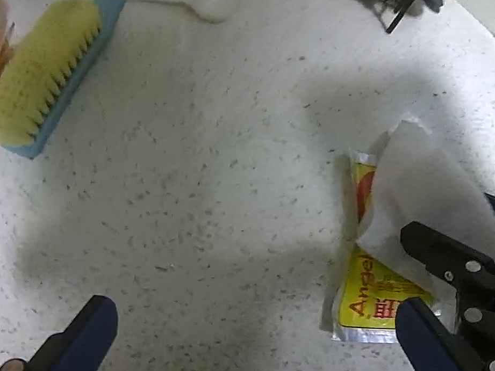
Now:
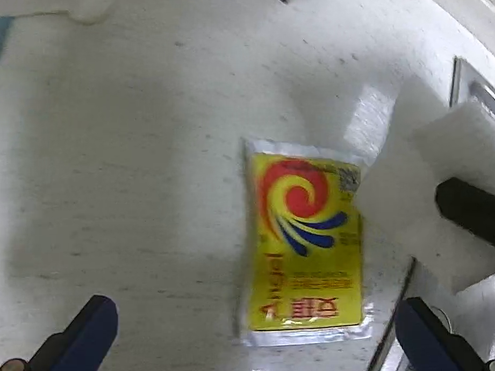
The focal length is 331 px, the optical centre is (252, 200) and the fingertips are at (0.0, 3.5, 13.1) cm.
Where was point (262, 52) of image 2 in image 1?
[372, 77]
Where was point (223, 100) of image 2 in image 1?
[337, 115]
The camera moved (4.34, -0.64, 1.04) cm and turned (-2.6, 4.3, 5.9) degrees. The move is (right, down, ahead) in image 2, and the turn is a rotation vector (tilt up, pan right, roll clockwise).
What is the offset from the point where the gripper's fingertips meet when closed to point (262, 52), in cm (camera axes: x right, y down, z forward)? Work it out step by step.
Match in image 1: (372, 77)
Lens distortion: too large to triangulate
Estimated depth ≈ 16.4 cm
Right of the camera ≈ 0.5 cm
Down from the camera ≈ -7.9 cm
From the fingertips = (right, down, depth) - fingertips = (0.5, -7.9, 16.4) - (0.0, 3.5, 13.1) = (0.5, -11.4, 3.3) cm
Between the fingers? no
